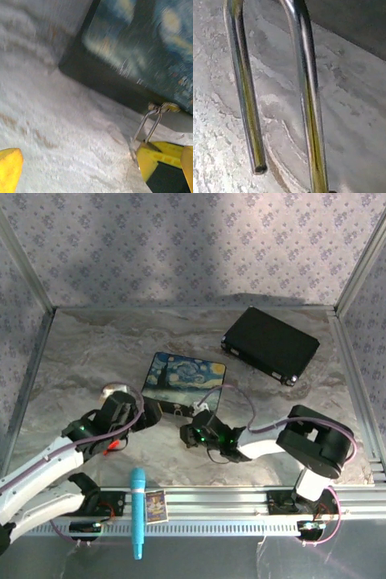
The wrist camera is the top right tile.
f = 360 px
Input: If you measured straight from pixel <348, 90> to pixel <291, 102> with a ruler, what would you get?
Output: Best guess: 0.022 m.
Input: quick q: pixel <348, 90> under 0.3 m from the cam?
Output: yes
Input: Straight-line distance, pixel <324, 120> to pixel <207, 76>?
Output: About 0.063 m apart.
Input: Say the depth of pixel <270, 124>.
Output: 0.131 m.
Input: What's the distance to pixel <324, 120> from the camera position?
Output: The camera is 0.119 m from pixel <324, 120>.
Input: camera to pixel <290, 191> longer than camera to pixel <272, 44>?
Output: no
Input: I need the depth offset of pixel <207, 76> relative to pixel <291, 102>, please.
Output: 0.029 m behind.
